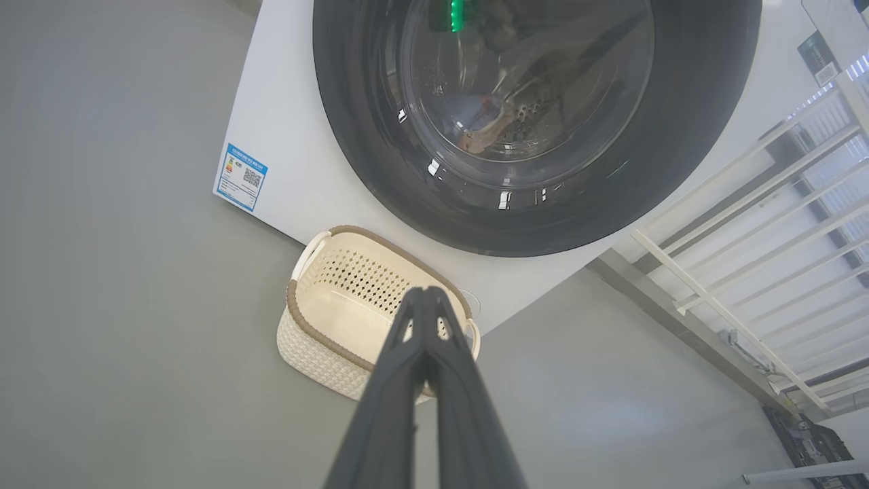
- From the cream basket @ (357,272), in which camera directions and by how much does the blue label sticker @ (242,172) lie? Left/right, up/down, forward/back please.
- 17.0 centimetres left, 16.8 centimetres up, 6.4 centimetres back
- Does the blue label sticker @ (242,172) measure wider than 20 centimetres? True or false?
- false
